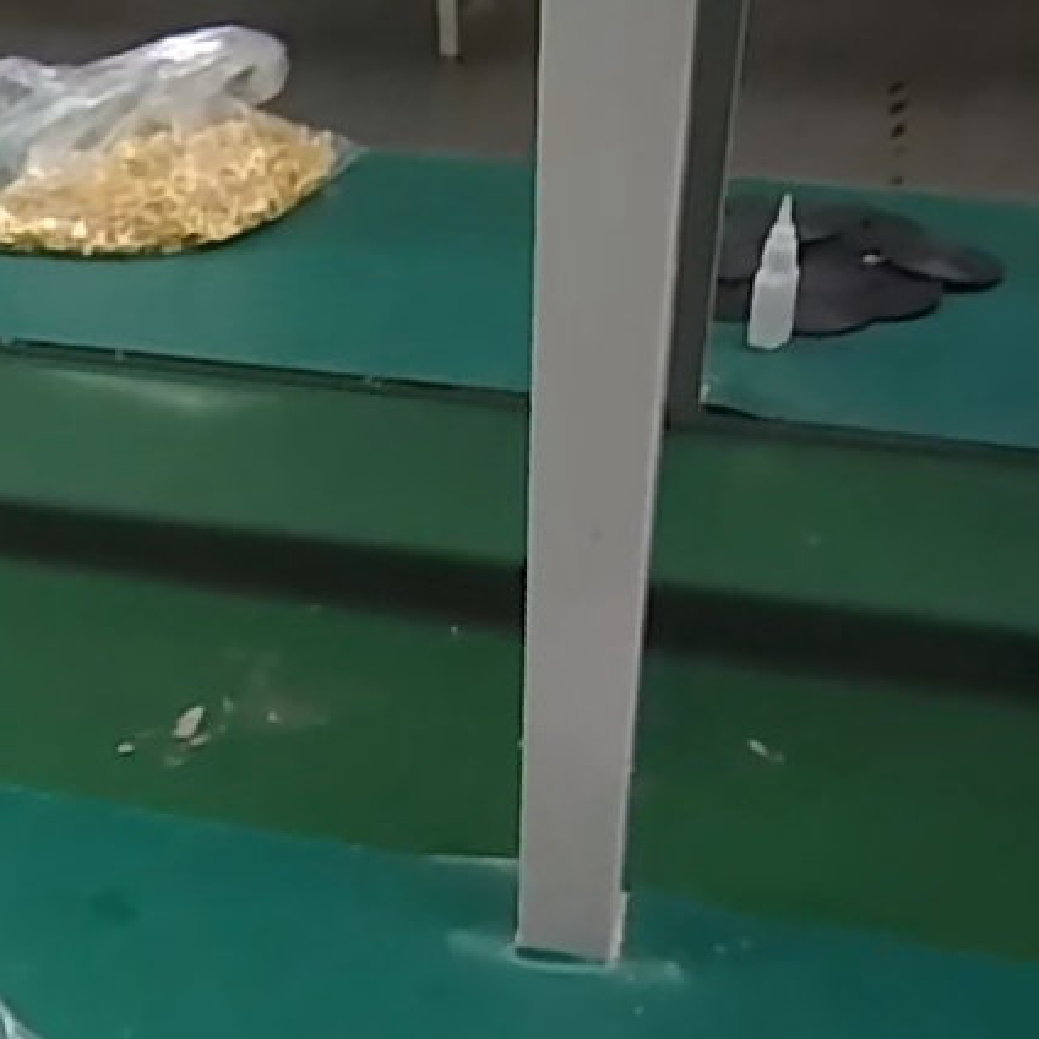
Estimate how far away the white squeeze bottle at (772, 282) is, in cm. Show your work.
Endpoints: (787, 193), (766, 350)
Actual span ~ 10.9 cm
Span in pixels = sqrt((787 - 766)**2 + (350 - 193)**2) = 158 px
Focal length ~ 1380 px
Depth = focal length * actual span / span in pixels = 1380 * 10.9 / 158 = 95.2 cm
